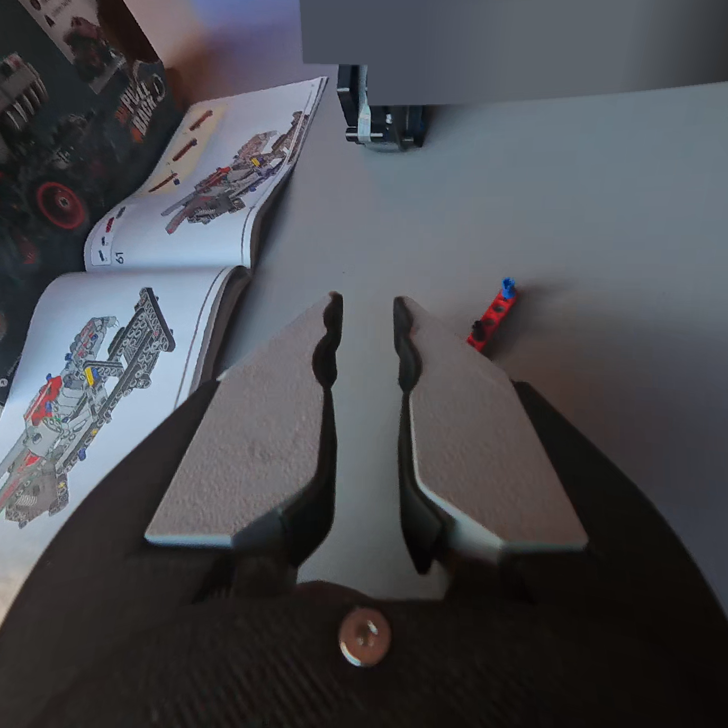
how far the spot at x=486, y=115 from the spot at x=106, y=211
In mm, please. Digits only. 261
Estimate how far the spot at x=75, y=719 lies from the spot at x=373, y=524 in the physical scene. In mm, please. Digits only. 124
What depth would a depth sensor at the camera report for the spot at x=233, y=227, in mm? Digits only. 245
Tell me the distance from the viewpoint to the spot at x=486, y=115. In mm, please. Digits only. 248
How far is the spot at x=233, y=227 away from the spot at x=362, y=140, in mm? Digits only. 90
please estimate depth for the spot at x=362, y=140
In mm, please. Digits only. 233
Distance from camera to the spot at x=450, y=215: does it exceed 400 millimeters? No.
